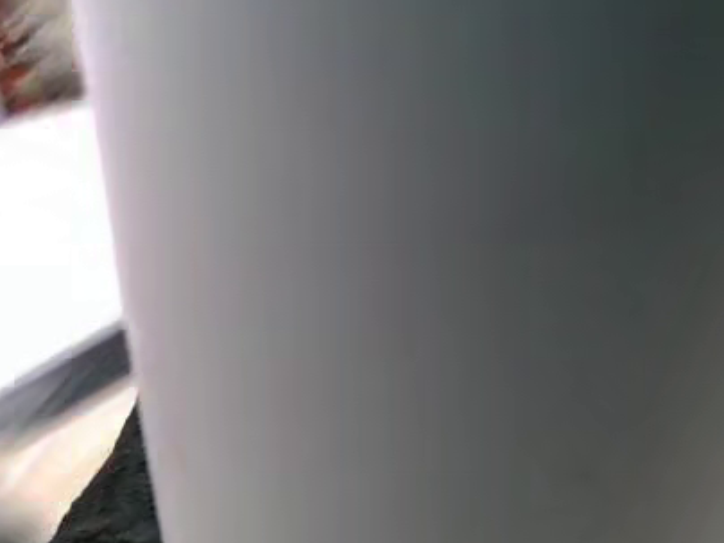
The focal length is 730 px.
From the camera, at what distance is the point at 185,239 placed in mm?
49

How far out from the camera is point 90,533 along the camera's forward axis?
0.217 feet

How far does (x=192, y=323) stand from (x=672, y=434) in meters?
0.034

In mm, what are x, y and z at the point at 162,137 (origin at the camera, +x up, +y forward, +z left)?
(9, 48, 13)

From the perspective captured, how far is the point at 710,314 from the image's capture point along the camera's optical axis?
46mm

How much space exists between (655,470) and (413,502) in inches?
0.65

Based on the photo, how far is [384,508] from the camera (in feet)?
0.169

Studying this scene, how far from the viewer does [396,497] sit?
0.168 ft

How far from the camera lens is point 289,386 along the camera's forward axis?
0.050m

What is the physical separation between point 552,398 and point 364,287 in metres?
0.014

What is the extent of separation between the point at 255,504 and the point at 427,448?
15mm

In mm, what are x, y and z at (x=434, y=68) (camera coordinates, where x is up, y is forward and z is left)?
(11, 40, -4)

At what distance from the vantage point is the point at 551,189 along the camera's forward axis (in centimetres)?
4.2

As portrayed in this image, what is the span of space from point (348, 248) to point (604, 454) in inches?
0.88

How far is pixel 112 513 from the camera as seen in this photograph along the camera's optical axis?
0.221 feet

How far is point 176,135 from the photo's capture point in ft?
0.154

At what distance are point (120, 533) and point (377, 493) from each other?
30 millimetres

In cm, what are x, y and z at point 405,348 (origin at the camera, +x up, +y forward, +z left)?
(-0.5, 4.7, -0.3)
